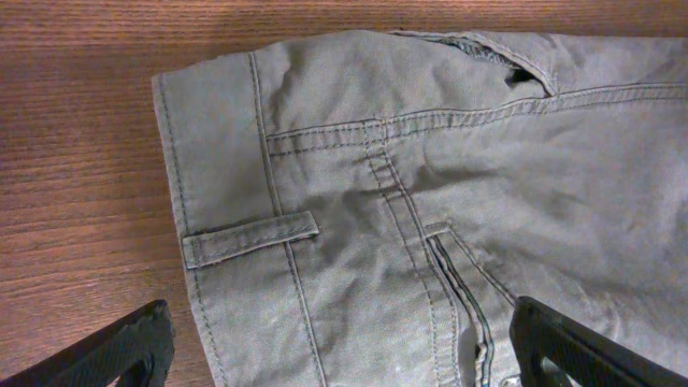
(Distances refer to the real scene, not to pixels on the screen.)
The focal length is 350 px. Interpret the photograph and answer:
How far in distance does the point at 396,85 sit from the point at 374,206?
0.213 feet

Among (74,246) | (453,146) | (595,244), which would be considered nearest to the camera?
(74,246)

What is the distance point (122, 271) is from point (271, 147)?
9.0 centimetres

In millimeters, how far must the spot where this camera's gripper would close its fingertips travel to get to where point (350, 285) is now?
73

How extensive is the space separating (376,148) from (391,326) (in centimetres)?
8.9

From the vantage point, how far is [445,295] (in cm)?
17.5

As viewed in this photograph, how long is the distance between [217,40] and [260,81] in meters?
0.030

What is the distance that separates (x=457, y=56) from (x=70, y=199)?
204 millimetres

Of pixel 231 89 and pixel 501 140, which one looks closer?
pixel 231 89

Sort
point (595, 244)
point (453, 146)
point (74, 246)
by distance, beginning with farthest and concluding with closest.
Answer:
point (595, 244) > point (453, 146) > point (74, 246)

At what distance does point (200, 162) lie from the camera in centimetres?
16.1

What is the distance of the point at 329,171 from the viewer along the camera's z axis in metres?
0.180

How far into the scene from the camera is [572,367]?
0.233 feet

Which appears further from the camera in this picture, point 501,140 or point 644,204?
point 644,204

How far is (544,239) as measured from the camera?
0.213 metres

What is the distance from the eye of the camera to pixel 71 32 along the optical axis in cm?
15.5

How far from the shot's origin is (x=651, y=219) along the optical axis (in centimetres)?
23.9

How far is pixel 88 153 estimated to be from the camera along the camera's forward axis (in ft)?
0.516

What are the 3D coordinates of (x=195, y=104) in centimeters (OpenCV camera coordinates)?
(-6.9, -4.1, 16.1)

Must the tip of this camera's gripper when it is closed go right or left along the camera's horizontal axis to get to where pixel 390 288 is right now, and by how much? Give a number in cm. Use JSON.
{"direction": "right", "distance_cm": 2.3}

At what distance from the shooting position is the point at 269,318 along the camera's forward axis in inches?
6.16

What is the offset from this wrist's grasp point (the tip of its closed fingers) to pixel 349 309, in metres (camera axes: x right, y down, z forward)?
(0.003, 0.020, 0.069)

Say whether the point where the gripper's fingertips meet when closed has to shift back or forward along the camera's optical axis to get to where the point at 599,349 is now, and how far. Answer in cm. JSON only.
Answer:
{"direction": "back", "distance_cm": 3.0}

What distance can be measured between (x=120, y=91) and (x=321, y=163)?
99mm

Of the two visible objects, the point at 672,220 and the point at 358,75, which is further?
the point at 672,220

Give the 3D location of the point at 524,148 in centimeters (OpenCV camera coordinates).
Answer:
(11.1, -2.8, 21.5)

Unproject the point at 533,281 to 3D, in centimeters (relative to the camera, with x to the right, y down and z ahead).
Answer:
(10.8, 5.0, 19.9)
